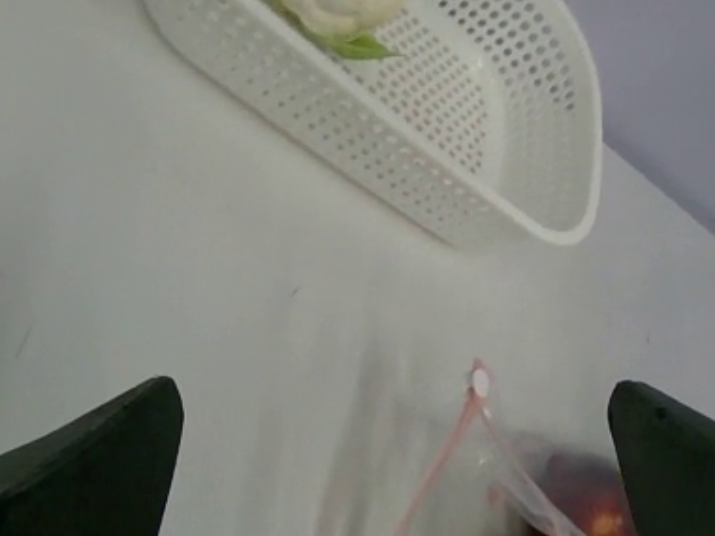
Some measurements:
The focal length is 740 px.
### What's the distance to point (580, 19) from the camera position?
about 25.2 inches

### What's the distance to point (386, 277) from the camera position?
about 19.1 inches

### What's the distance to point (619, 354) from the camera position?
about 25.7 inches

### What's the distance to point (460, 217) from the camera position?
about 19.0 inches

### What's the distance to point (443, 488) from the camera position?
about 18.1 inches

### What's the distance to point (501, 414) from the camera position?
about 20.5 inches

